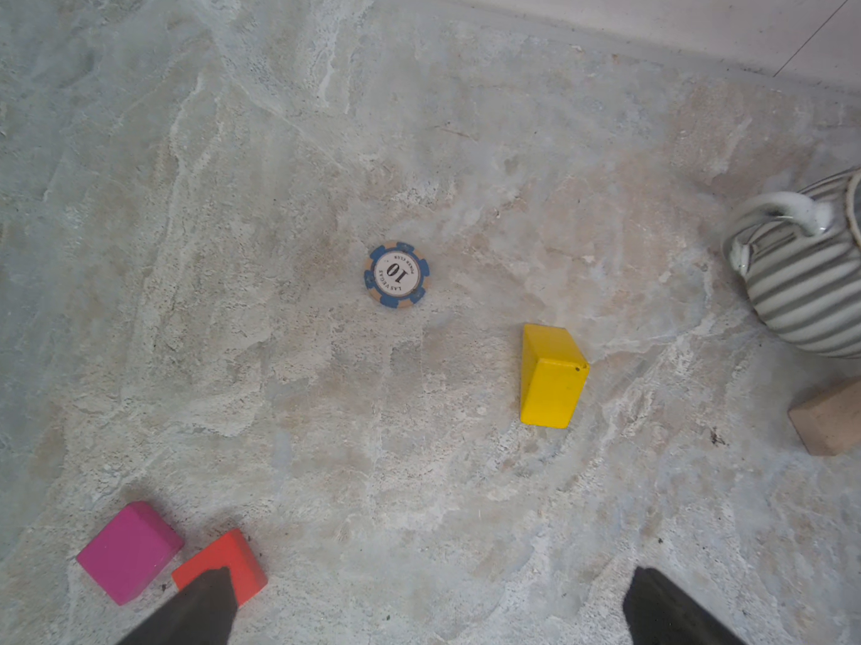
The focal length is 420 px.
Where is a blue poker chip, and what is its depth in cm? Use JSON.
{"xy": [398, 268], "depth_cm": 25.8}
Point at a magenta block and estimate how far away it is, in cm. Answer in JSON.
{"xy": [126, 555], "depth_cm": 19.3}
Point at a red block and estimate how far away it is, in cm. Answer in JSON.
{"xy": [227, 553], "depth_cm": 19.9}
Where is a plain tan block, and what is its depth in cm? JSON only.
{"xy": [838, 420], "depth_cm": 26.0}
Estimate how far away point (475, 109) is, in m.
0.30
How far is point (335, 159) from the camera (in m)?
0.28
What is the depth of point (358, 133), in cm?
28.2
